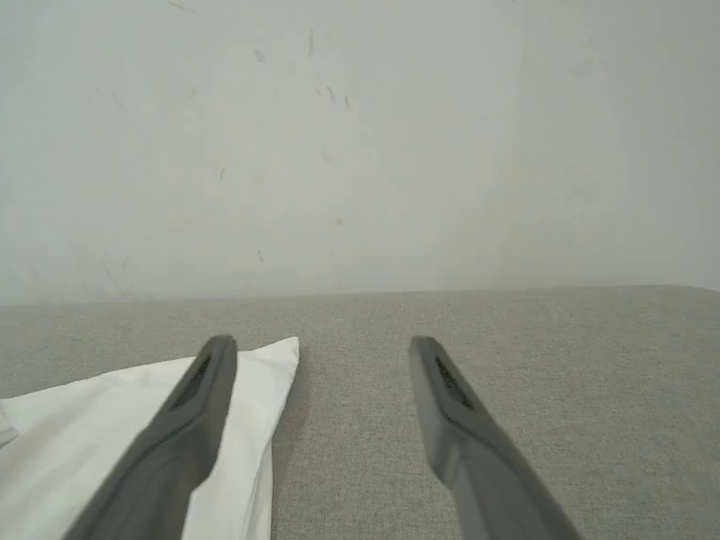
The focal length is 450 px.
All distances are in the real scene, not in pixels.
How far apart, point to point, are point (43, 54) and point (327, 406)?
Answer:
Roughly 58.3 cm in a straight line.
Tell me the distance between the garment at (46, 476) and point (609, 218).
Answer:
~65.2 cm
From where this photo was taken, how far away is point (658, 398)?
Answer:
It's roughly 33.7 cm from the lens.
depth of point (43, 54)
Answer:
About 55.1 cm.
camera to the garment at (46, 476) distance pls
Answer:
Estimated at 28.5 cm.
